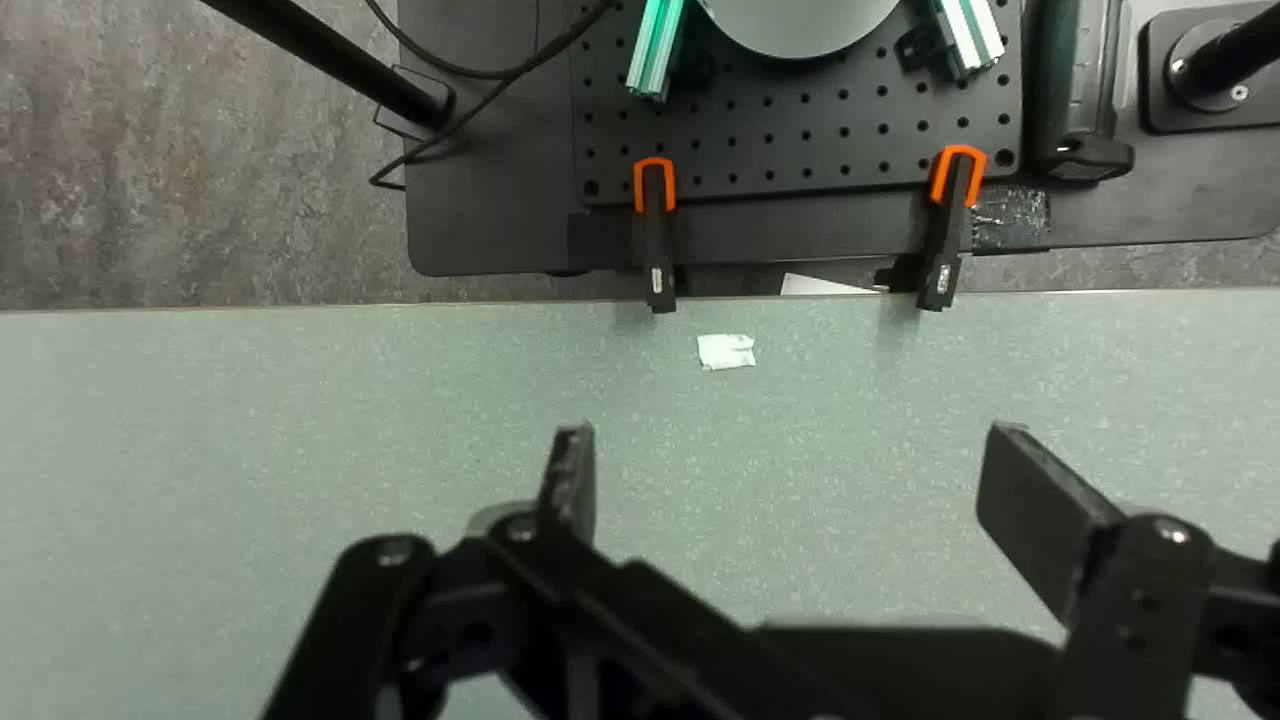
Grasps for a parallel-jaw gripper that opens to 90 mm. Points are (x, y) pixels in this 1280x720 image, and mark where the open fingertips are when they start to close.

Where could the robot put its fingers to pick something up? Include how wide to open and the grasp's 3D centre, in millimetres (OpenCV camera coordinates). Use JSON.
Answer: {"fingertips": [[636, 238], [686, 232]], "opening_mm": 37, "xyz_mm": [14, -93, 537]}

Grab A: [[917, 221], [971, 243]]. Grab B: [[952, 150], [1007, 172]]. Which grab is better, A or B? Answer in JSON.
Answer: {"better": "A", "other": "finger_hits_object"}

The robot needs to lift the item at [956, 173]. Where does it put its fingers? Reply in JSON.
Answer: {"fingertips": [[916, 223], [974, 234]]}

